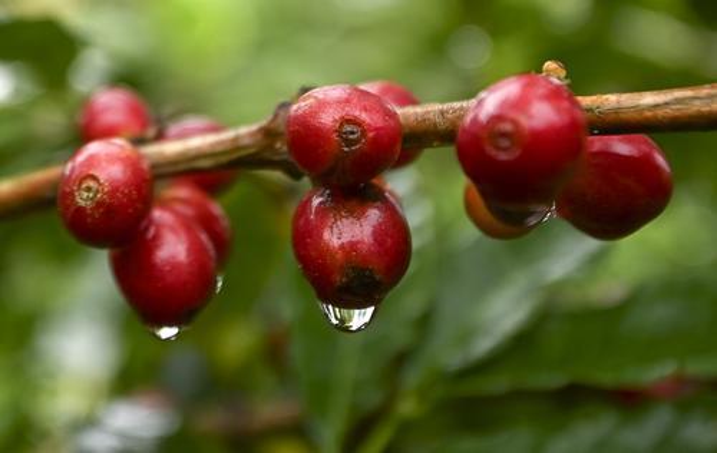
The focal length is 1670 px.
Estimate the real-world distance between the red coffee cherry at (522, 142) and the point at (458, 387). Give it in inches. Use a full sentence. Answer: Measured in 3D, the distance from the red coffee cherry at (522, 142) to the point at (458, 387) is 3.8 in.
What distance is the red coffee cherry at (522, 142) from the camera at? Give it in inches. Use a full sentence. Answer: From the look of it, the red coffee cherry at (522, 142) is 6.5 in from the camera.
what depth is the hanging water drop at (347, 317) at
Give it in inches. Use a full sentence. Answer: Relative to the camera, the hanging water drop at (347, 317) sits at a depth of 7.9 in.
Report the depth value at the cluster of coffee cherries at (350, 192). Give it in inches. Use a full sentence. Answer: The distance between the lens and the cluster of coffee cherries at (350, 192) is 7.5 in.
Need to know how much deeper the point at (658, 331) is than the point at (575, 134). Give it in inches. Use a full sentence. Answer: How much farther the point at (658, 331) is than the point at (575, 134) from the camera: 3.4 in.
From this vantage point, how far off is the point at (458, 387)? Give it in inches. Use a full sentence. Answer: The z-distance from the camera to the point at (458, 387) is 10.1 in.
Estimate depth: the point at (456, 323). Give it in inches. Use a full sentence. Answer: The estimated depth of the point at (456, 323) from the camera is 10.5 in.
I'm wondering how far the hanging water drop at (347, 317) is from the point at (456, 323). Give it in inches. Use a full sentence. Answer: As the crow flies, the point at (456, 323) to the hanging water drop at (347, 317) is 2.7 in.
